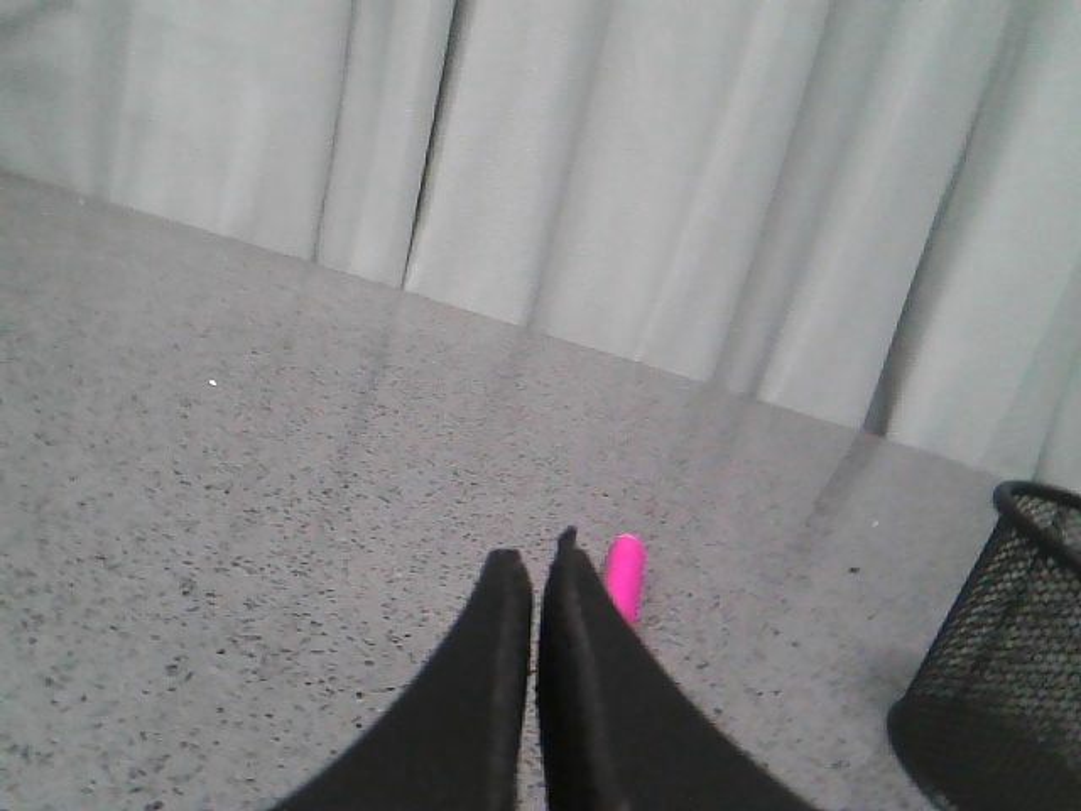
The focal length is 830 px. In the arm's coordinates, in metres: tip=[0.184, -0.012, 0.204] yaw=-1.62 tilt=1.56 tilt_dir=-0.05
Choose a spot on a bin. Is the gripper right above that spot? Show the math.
Bin: at (1000, 668)
Going straight down, the gripper lands: below the image
Gap right in the image ≈ 0.177 m
Gap up in the image ≈ 0.121 m
Image right, in the arm's axes = (cos(yaw), sin(yaw)) = (cos(-1.62), sin(-1.62)) = (-0.049, -0.999)
Image up, in the arm's axes = (-sin(yaw), cos(yaw)) = (0.999, -0.049)
Move = gap right * image right + gap up * image up = 0.177 * (-0.049, -0.999) + 0.121 * (0.999, -0.049) = (0.112, -0.183) m
Target = tip + move = (0.184, -0.012) + (0.112, -0.183) = (0.296, -0.195) m
Length of the move = sqrt(0.112^2 + (-0.183)^2) = 0.215 m
Lined up (within 0.02 m)? 0.215 >= 0.02, so no
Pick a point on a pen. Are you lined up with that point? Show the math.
Pen: at (624, 576)
Going straight down, the gripper lands: below the image
Gap right in the image ≈ 0.066 m
Gap up in the image ≈ 0.171 m
Image right, in the arm's axes = (cos(yaw), sin(yaw)) = (cos(-1.62), sin(-1.62)) = (-0.049, -0.999)
Image up, in the arm's axes = (-sin(yaw), cos(yaw)) = (0.999, -0.049)
Move = gap right * image right + gap up * image up = 0.066 * (-0.049, -0.999) + 0.171 * (0.999, -0.049) = (0.168, -0.074) m
Target = tip + move = (0.184, -0.012) + (0.168, -0.074) = (0.352, -0.086) m
Length of the move = sqrt(0.168^2 + (-0.074)^2) = 0.184 m
Lined up (within 0.02 m)? 0.184 >= 0.02, so no
